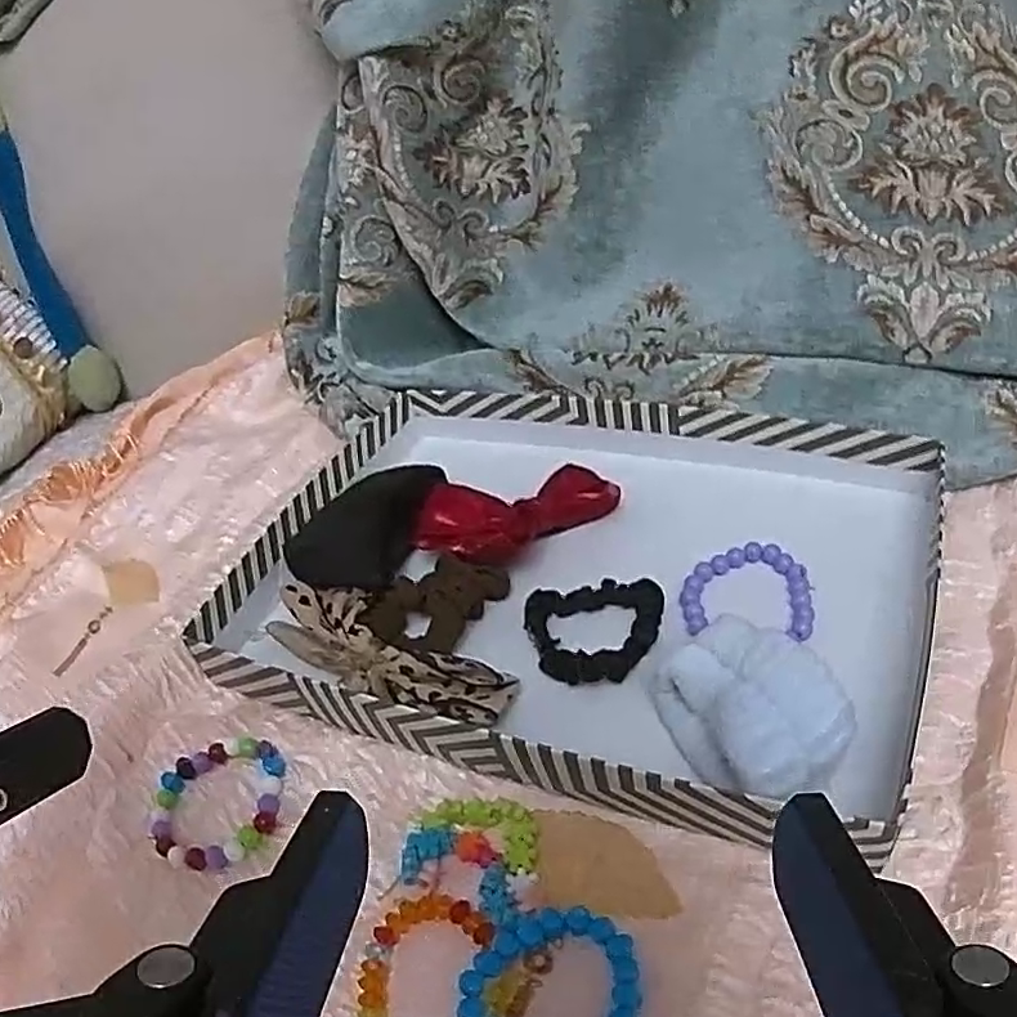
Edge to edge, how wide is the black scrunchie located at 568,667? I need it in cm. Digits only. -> 5.8
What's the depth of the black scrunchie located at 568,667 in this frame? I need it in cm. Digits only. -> 33.9
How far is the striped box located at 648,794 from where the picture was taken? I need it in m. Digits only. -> 0.270
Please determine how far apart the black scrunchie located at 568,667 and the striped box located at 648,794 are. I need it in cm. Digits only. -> 8.4
